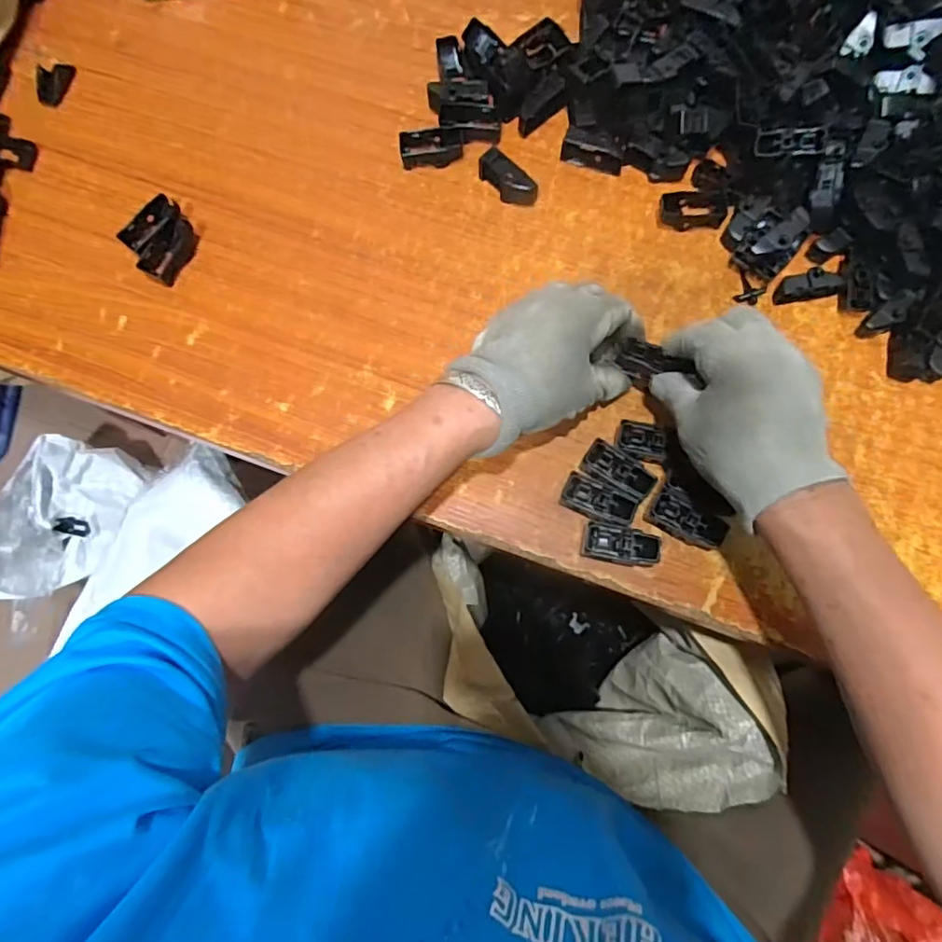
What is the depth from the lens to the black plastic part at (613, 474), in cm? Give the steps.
Edge pixels: (586, 452), (651, 491)
True size across the line of sight: about 5.2 cm
Size in the image = sqrt((651 - 586)^2 + (491 - 452)^2) = 76 px
Focal length: about 570 px
Distance from the camera = focal length * true size / size in the image = 570 * 5.2 / 76 = 39.0 cm
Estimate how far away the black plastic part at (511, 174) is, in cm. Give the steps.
Edge pixels: (482, 154), (533, 205)
True size across the line of sight: about 5.6 cm
Size in the image = sqrt((533 - 482)^2 + (205 - 154)^2) = 72 px
Distance from the camera = focal length * true size / size in the image = 570 * 5.6 / 72 = 44.3 cm
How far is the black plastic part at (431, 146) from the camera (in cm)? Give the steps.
Edge pixels: (399, 151), (464, 144)
True size across the line of sight: about 5.2 cm
Size in the image = sqrt((464 - 399)^2 + (151 - 144)^2) = 65 px
Distance from the camera = focal length * true size / size in the image = 570 * 5.2 / 65 = 45.6 cm
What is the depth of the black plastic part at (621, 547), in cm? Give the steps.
Edge pixels: (583, 540), (660, 551)
True size across the line of sight: about 5.3 cm
Size in the image = sqrt((660 - 583)^2 + (551 - 540)^2) = 78 px
Distance from the camera = focal length * true size / size in the image = 570 * 5.3 / 78 = 38.7 cm
